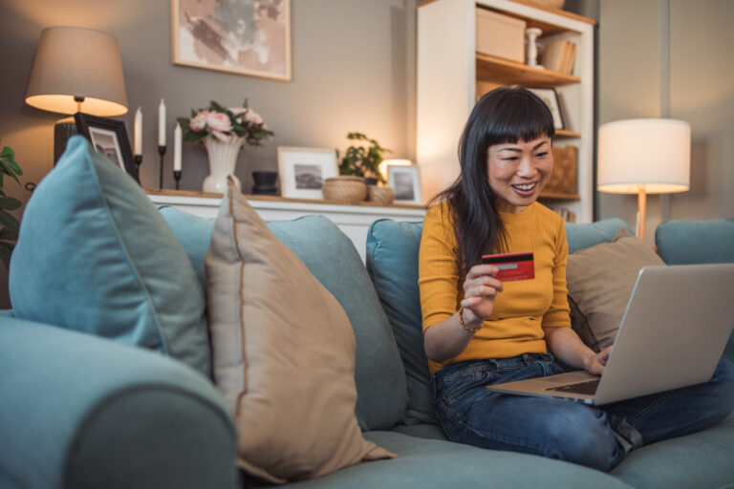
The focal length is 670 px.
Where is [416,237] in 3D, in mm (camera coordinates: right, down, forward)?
(117, -17, 1603)

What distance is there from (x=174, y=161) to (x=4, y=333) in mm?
2181

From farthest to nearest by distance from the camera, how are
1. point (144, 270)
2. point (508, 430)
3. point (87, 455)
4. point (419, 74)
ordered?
1. point (419, 74)
2. point (508, 430)
3. point (144, 270)
4. point (87, 455)

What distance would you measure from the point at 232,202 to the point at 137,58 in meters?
2.29

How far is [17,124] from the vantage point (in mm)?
2740

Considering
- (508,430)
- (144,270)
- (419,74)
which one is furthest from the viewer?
(419,74)

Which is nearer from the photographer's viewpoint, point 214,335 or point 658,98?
point 214,335

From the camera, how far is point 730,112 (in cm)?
351

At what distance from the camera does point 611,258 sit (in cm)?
178

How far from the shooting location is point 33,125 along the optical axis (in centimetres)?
277

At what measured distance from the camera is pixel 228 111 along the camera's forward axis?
298 cm

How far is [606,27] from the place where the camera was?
13.3ft

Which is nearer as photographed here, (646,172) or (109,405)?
(109,405)

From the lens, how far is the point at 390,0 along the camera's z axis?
12.4 feet

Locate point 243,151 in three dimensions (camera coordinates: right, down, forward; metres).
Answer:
(-0.60, -0.45, 3.27)

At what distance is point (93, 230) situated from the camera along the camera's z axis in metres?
0.83

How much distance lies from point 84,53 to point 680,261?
226cm

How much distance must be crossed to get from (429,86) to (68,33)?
1.88 m

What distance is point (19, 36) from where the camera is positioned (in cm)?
275

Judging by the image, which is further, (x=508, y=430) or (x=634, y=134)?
(x=634, y=134)

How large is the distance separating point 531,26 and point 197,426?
3.80 m

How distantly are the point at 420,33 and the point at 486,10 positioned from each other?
0.39 m

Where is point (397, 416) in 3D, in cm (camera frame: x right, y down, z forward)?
(6, 35, 138)
